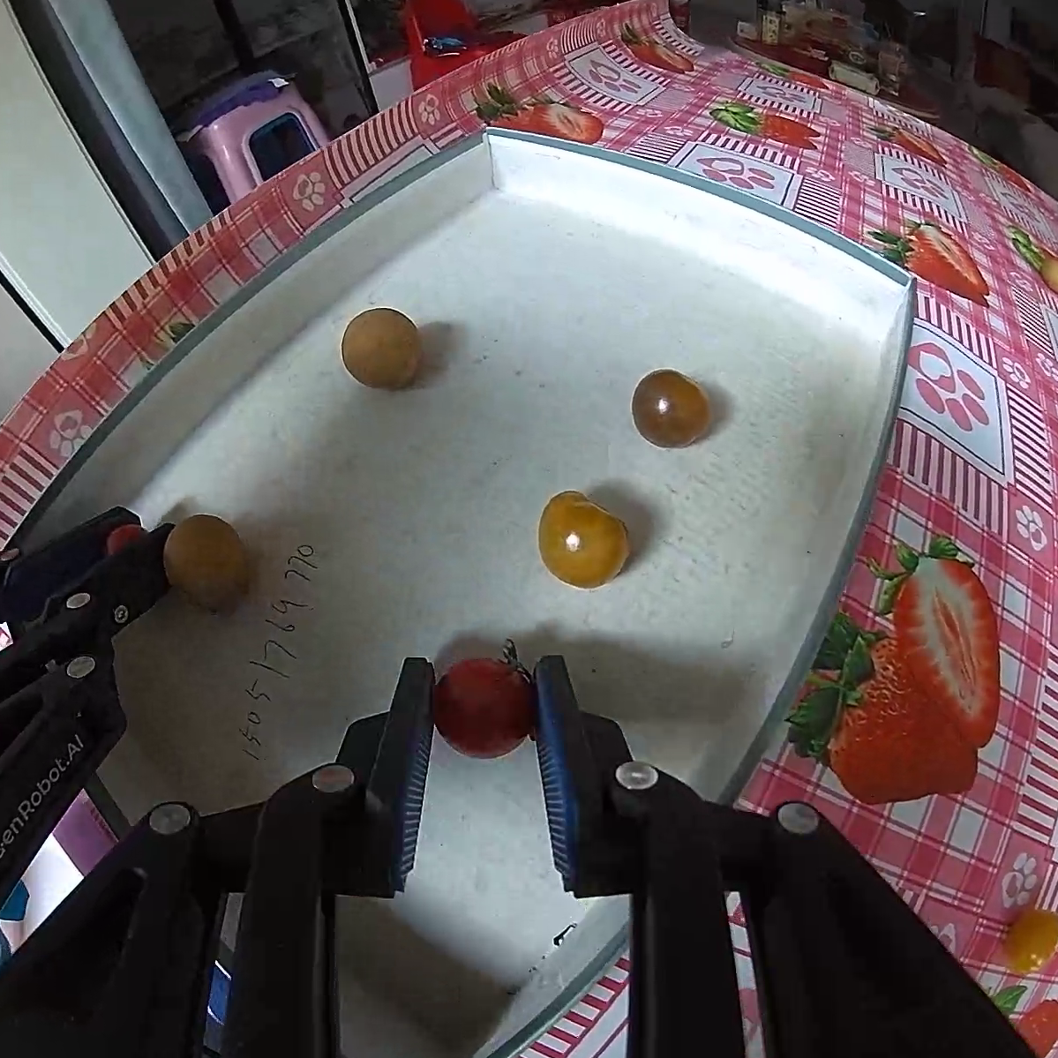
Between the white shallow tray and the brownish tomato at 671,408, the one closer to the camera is the brownish tomato.
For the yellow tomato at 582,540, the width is 2.3 cm.
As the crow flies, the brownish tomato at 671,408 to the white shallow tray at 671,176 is 12.5 cm.
